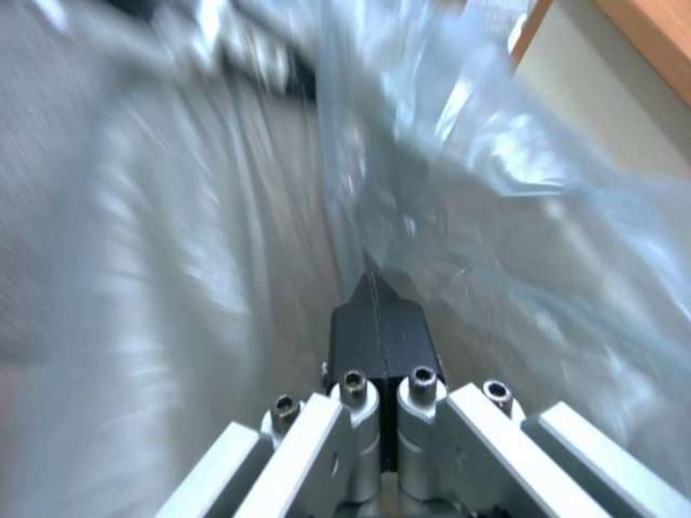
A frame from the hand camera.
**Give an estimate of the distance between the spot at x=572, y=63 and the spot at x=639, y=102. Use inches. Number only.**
2.2

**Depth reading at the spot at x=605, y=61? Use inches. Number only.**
9.7

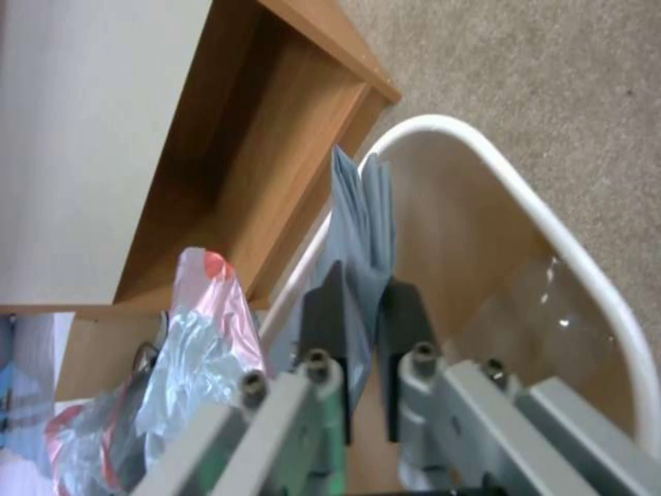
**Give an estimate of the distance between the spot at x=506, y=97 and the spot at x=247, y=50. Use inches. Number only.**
19.0

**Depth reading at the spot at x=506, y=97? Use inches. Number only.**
15.3

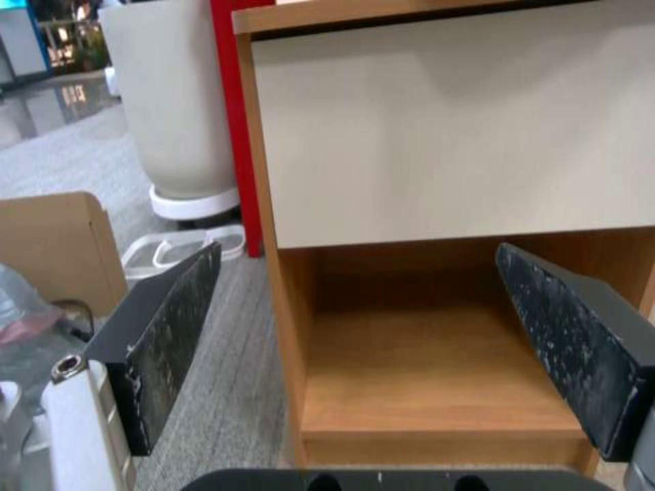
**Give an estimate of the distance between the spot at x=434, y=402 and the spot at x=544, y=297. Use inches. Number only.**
15.1

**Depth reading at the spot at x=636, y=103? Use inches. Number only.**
10.1

